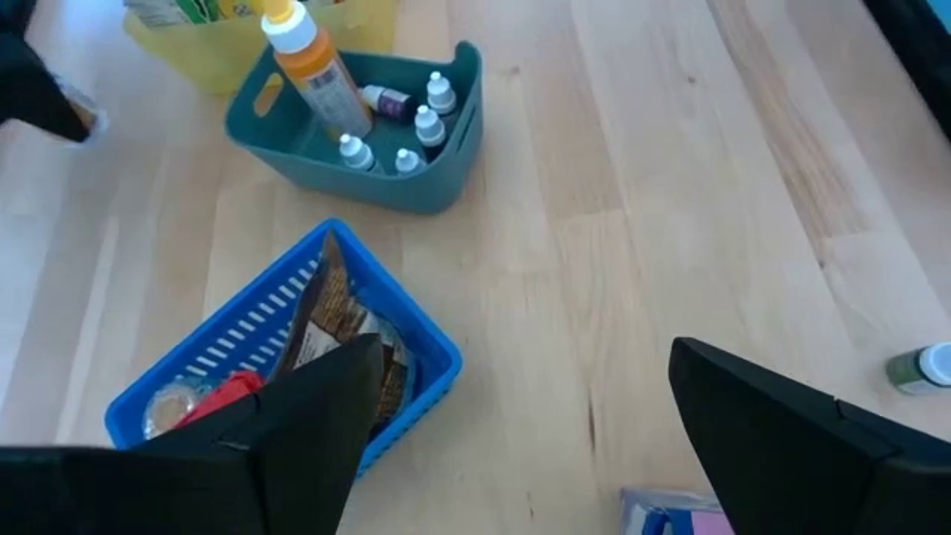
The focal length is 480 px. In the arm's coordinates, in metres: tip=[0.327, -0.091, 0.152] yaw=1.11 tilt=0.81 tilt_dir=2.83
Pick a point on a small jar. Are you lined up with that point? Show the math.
Small jar: pixel (919, 369)
Where the gripper would land if it went straight down: (548, 439)
Gap right in the picture: about 0.169 m
Gap up in the picture: about 0.024 m
Picture right, in the arm's axes = (cos(yaw), sin(yaw)) = (cos(1.11), sin(1.11)) = (0.445, 0.896)
Picture up, in the arm's axes = (-sin(yaw), cos(yaw)) = (-0.896, 0.445)
Move = gap right * picture right + gap up * picture up = 0.169 * (0.445, 0.896) + 0.024 * (-0.896, 0.445) = (0.054, 0.162) m
Target = tip + move = (0.327, -0.091) + (0.054, 0.162) = (0.381, 0.071) m
Distance to move = sqrt(0.054^2 + 0.162^2) = 0.171 m
Lined up (within 0.02 m)? 0.171 >= 0.02, so no
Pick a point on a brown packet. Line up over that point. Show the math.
Brown packet: pixel (332, 318)
Where the gripper would land if it went straight down: (548, 439)
Gap right in the picture: about -0.086 m
Gap up in the picture: about 0.040 m
Picture right, in the arm's axes = (cos(yaw), sin(yaw)) = (cos(1.11), sin(1.11)) = (0.445, 0.896)
Picture up, in the arm's axes = (-sin(yaw), cos(yaw)) = (-0.896, 0.445)
Move = gap right * picture right + gap up * picture up = -0.086 * (0.445, 0.896) + 0.040 * (-0.896, 0.445) = (-0.074, -0.059) m
Target = tip + move = (0.327, -0.091) + (-0.074, -0.059) = (0.253, -0.150) m
Distance to move = sqrt((-0.074)^2 + (-0.059)^2) = 0.095 m
Lined up before the move (within 0.02 m)? 0.095 >= 0.02, so no
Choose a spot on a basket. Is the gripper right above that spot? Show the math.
Basket: pixel (235, 342)
Where the gripper would land if it went straight down: (548, 439)
Gap right in the picture: about -0.168 m
Gap up in the picture: about 0.050 m
Picture right, in the arm's axes = (cos(yaw), sin(yaw)) = (cos(1.11), sin(1.11)) = (0.445, 0.896)
Picture up, in the arm's axes = (-sin(yaw), cos(yaw)) = (-0.896, 0.445)
Move = gap right * picture right + gap up * picture up = -0.168 * (0.445, 0.896) + 0.050 * (-0.896, 0.445) = (-0.120, -0.128) m
Target = tip + move = (0.327, -0.091) + (-0.120, -0.128) = (0.207, -0.219) m
Distance to move = sqrt((-0.120)^2 + (-0.128)^2) = 0.175 m
Lined up (within 0.02 m)? 0.175 >= 0.02, so no
